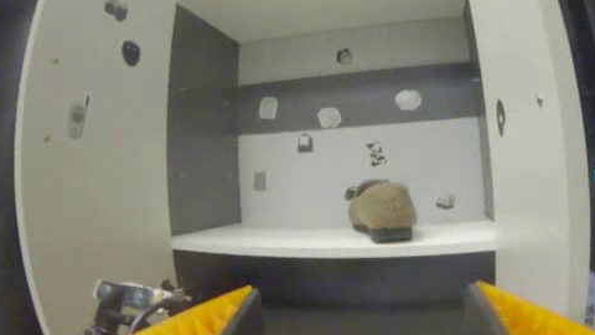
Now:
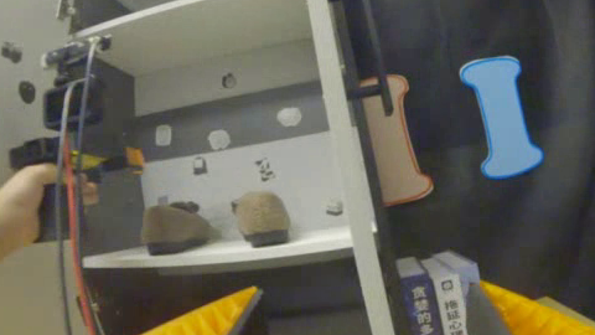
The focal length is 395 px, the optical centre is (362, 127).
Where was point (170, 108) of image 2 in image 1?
[277, 80]
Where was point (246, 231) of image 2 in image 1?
[366, 223]
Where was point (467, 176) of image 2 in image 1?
hidden
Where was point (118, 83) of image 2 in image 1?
[220, 49]
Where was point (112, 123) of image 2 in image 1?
[211, 91]
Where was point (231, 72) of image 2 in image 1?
[347, 47]
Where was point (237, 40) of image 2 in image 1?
[361, 15]
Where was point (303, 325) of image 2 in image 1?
[394, 327]
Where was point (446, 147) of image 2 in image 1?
hidden
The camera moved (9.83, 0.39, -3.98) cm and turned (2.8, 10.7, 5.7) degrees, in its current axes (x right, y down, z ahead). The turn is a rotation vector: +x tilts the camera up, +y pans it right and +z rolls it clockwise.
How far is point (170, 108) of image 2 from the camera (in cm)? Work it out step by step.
Same point in image 1: (277, 80)
Lens distortion: too large to triangulate
Depth by eye ≈ 83.2 cm
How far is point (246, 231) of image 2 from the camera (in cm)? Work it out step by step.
Same point in image 1: (366, 223)
Lens distortion: too large to triangulate
Depth by eye ≈ 52.3 cm
